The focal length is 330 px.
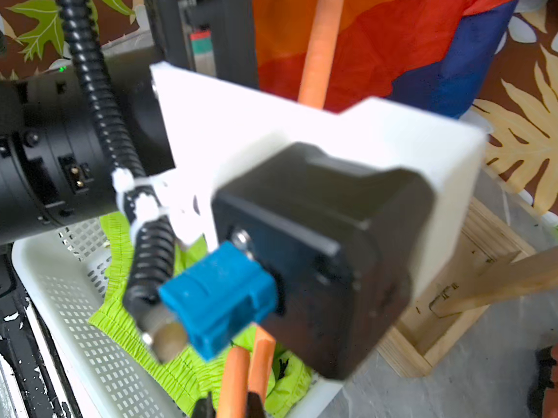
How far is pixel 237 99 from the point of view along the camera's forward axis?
88 millimetres

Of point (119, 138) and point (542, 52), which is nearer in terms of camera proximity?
point (119, 138)

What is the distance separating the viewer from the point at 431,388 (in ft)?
1.51

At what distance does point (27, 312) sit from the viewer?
38.3 cm

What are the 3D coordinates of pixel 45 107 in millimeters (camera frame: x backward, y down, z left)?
(-105, -34, 84)

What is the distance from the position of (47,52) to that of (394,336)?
75.4 cm

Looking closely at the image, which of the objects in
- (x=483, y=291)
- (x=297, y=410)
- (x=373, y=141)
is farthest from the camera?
(x=483, y=291)

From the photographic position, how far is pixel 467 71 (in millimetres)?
437

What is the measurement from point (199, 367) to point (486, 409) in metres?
0.37

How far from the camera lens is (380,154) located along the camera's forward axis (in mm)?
67

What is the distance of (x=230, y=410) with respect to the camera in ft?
0.25

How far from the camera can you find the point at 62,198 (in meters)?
0.11

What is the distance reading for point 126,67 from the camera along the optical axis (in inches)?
4.56

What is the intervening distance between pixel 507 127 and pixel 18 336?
2.598ft

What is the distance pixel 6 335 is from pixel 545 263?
616mm

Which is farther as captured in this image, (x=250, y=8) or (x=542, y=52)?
(x=542, y=52)

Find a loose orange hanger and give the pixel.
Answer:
(231, 394)

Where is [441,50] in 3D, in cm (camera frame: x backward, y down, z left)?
(-40.0, -15.4, -16.4)
